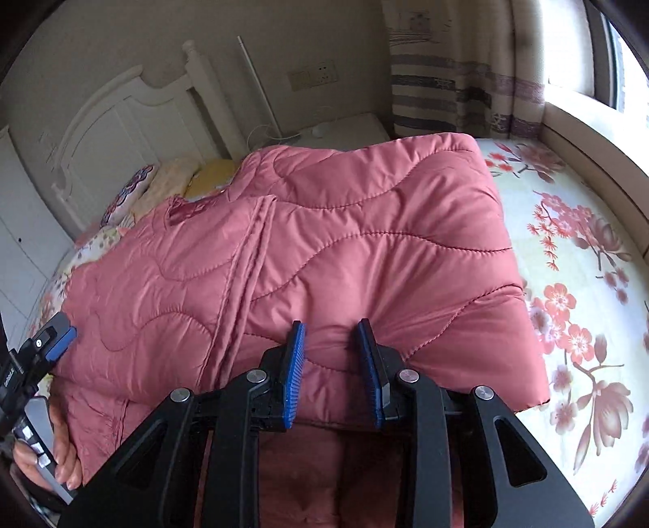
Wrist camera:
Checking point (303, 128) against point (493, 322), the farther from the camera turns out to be point (303, 128).
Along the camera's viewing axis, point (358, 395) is 9.0 centimetres out.
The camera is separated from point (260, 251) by 14.0 centimetres.
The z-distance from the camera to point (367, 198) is 14.4 centimetres.
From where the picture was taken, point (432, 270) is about 10.8 centimetres away.
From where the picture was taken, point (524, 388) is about 6.4 centimetres away.
